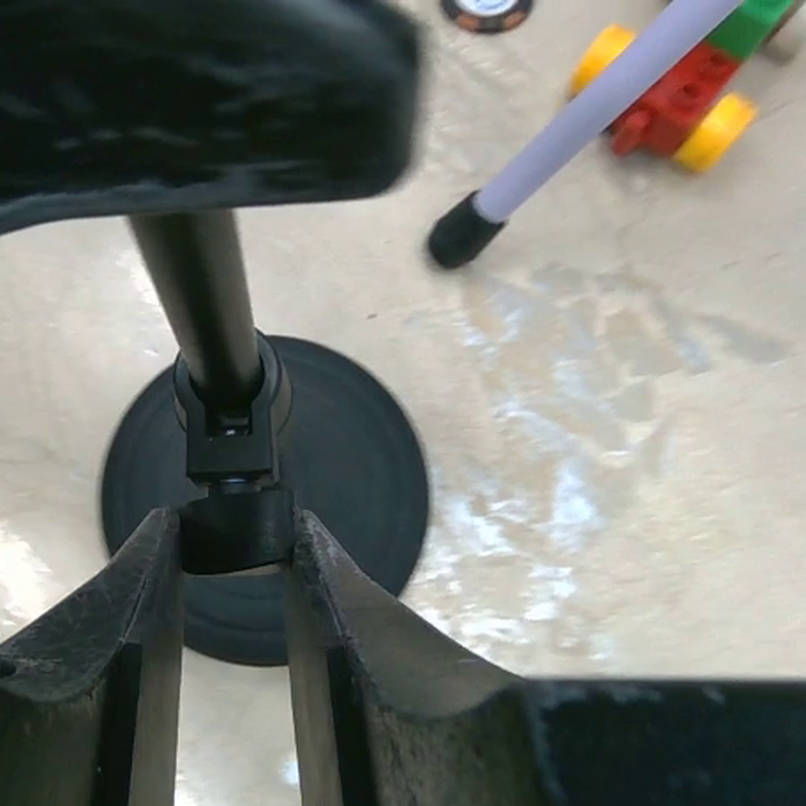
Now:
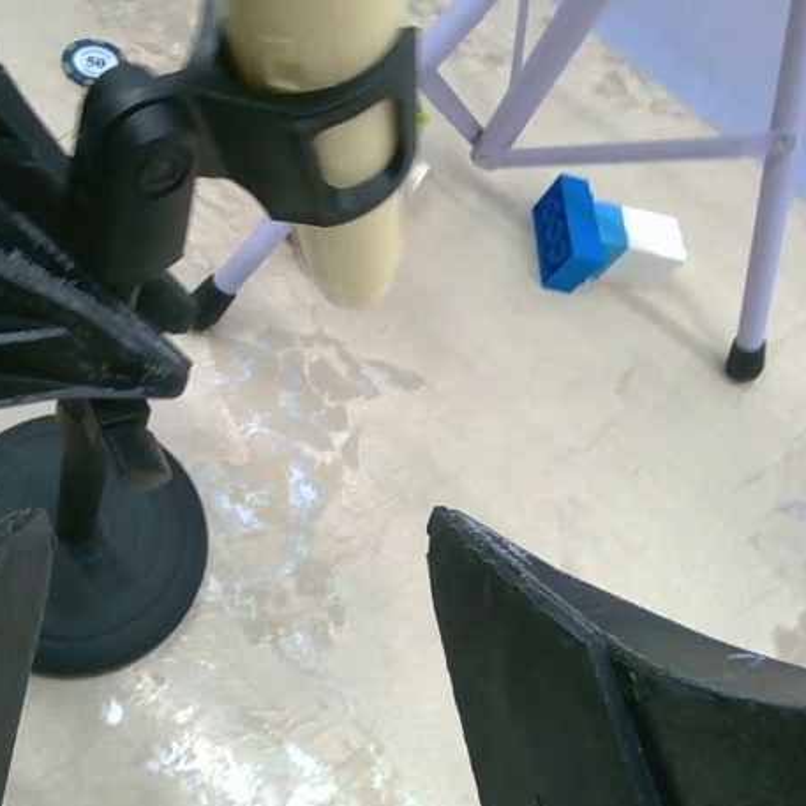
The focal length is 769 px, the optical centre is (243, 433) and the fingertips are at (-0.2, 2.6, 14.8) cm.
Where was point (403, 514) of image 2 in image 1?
[723, 551]
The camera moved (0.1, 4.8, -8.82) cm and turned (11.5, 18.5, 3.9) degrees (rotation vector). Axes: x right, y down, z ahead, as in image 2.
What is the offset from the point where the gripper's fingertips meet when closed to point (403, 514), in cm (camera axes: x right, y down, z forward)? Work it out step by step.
Match in image 1: (723, 551)
Lens distortion: small
Corrected for the turn = (723, 551) rotated by (-11.5, -18.5, -3.9) degrees = (451, 667)
Shift in y = 667 - 514 = 153 px
Pixels from centre = 667 - 433 = 234 px
Depth = (focal length × move down - pixels from centre × move ahead) / shift = (769 × 4.8 - 234 × (-8.82)) / 153 = (3691.2 - (-2063.88)) / 153 = 5755.08 / 153 = 37.6 cm
Right of the camera = (x - centre x) × depth / focal length = (403 - 243) × 37.6 / 769 = 7.8 cm
Down from the camera = (y - centre y) × depth / focal length = (514 - 433) × 37.6 / 769 = 4.0 cm
From the fingertips = (right, down, depth) - fingertips = (7.8, 4.0, 37.6) - (-0.2, 2.6, 14.8) = (8.0, 1.4, 22.8) cm
Is that point where the fingertips would close? no
